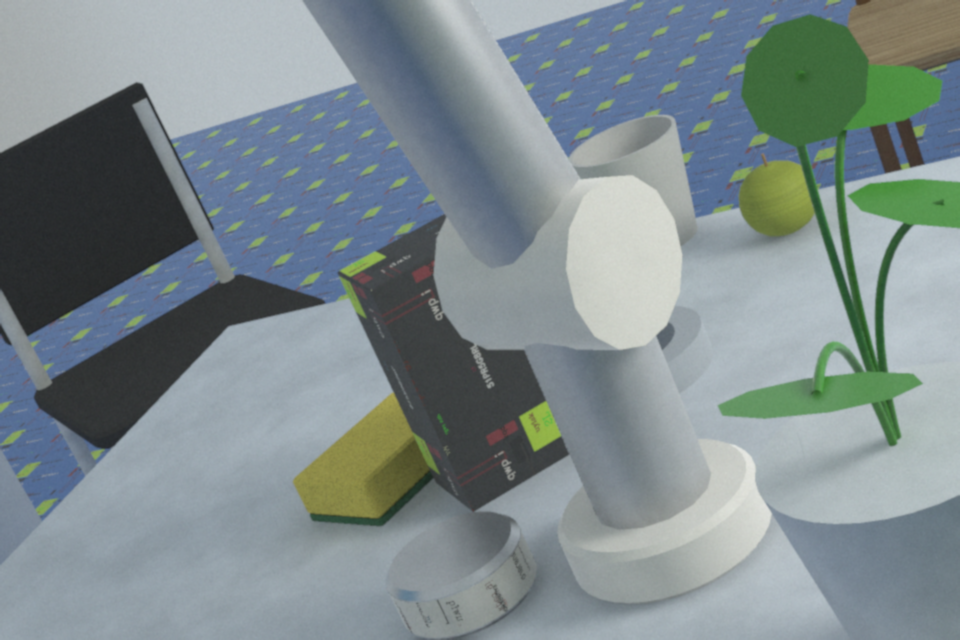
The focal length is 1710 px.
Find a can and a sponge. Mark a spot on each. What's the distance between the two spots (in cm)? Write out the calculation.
Can: at (461, 575), depth: about 96.1 cm
Sponge: at (366, 471), depth: about 113.7 cm
Gap in the image plane: about 7.8 cm
Depth gap = 113.7 - 96.1 = 17.6 cm
Total distance = sqrt(gap in the image plane^2 + depth gap^2) = sqrt(7.8^2 + 17.6^2) = 19.3 cm
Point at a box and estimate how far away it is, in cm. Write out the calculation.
Pixel: (451, 378)
Edges: (397, 240), (513, 487)
Apparent size = sqrt((513 - 397)^2 + (487 - 240)^2) = 273 px
True size: about 17.6 cm
Distance from the camera = focal length * true size / apparent size = 1710 * 17.6 / 273 = 110.2 cm
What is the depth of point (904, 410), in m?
0.769
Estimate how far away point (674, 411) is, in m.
0.920
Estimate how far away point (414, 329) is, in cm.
106.0
